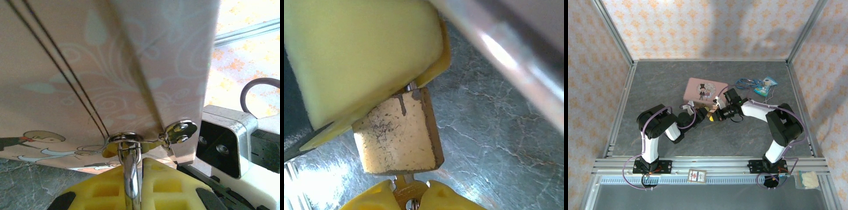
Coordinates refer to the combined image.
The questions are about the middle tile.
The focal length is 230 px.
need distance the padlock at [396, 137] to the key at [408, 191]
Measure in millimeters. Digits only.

23

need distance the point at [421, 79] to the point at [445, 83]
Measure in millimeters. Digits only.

80

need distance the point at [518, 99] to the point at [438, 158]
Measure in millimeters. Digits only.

69

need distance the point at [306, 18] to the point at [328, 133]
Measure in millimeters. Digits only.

35

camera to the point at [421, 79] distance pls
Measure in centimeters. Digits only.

7

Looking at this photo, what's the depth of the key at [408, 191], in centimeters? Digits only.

8

